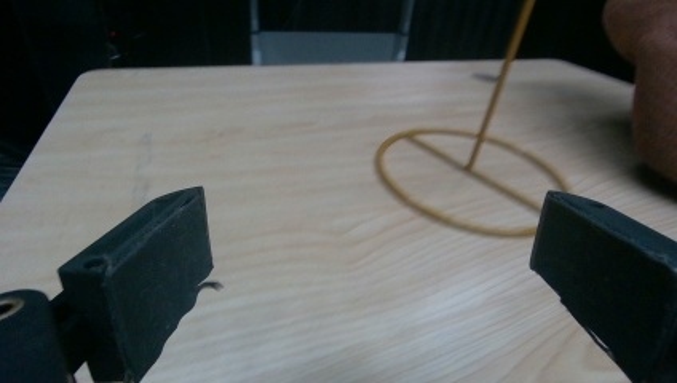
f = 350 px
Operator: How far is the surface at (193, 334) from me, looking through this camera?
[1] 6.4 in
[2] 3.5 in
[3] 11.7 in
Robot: [1]
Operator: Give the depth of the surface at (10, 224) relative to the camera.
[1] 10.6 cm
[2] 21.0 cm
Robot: [2]
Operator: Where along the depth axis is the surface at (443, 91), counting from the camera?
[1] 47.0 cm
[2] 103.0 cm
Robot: [1]
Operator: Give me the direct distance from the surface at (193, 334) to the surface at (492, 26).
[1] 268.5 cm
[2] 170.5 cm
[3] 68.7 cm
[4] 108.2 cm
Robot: [1]
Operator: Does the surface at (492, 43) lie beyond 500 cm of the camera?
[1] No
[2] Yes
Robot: [1]
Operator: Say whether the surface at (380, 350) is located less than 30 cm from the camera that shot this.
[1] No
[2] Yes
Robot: [2]
